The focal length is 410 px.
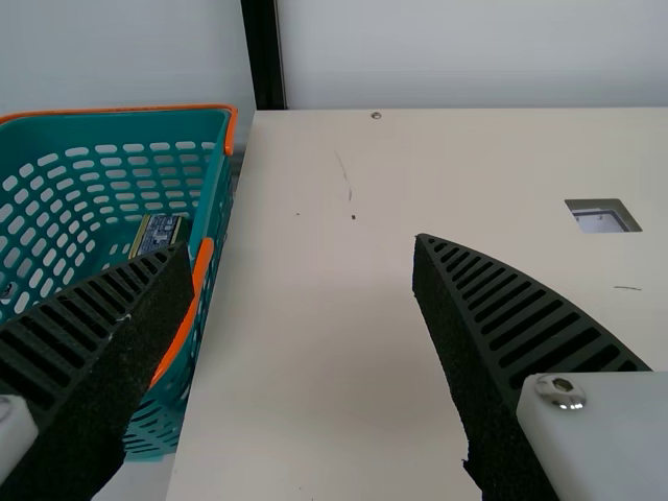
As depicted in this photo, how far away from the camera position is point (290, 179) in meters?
0.479

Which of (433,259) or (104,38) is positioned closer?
(433,259)

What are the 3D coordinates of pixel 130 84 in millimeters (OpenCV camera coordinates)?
(-312, -246, 619)

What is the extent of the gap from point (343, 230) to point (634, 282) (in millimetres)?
276

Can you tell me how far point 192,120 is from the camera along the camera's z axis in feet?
1.669

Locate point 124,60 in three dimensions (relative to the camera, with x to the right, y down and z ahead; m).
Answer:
(-0.309, -0.271, 0.593)

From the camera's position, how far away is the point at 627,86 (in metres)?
0.621

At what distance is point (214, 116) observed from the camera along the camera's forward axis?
19.51 inches

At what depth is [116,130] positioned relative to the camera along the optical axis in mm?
515

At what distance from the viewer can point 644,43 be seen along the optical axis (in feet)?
1.890

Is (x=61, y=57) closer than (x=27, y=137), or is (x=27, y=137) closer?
(x=27, y=137)

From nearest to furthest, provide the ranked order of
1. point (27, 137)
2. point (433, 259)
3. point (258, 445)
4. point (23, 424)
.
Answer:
point (23, 424)
point (433, 259)
point (258, 445)
point (27, 137)

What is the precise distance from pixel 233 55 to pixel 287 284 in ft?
1.292

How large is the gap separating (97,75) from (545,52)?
2.182ft

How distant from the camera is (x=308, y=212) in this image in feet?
1.441

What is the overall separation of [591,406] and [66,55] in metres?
0.741

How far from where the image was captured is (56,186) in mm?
518

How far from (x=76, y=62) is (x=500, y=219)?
2.064 ft

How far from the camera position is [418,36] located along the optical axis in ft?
1.861

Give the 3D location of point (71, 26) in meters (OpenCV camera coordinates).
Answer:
(-0.365, -0.302, 0.559)

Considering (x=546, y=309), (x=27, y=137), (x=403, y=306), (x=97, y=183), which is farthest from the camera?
(x=97, y=183)

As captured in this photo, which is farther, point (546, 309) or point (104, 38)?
point (104, 38)

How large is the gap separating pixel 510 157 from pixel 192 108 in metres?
0.403
